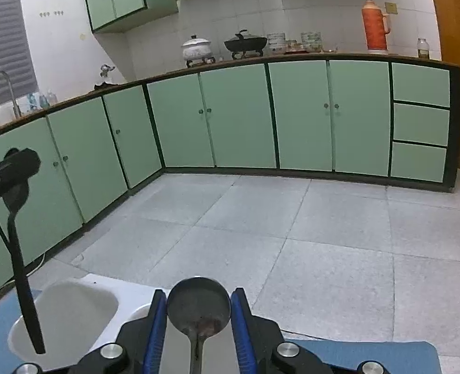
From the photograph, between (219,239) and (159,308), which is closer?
(159,308)

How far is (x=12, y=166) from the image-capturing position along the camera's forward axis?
0.130 metres

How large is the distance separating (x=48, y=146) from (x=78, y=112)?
0.986 ft

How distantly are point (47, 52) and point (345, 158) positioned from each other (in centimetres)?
233.5

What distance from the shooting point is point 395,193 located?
1.543 meters

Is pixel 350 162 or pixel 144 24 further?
pixel 144 24

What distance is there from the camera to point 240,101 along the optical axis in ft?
6.069

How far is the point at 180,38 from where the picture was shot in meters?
2.354

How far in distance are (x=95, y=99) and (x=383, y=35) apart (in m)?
1.830

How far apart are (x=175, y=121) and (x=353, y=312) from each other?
69.90 inches

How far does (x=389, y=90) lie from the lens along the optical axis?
4.639ft

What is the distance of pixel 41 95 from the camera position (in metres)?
1.748

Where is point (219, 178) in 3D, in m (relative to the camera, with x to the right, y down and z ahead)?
(-0.077, -0.061, 2.085)

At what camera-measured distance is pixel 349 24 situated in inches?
70.03

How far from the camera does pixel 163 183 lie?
2143 mm

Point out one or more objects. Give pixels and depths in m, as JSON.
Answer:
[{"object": "metal spoon", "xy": [198, 307], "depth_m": 0.114}]

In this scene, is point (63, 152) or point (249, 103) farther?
point (249, 103)

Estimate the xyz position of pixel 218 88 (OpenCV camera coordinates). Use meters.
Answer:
(-0.066, -0.671, 1.864)
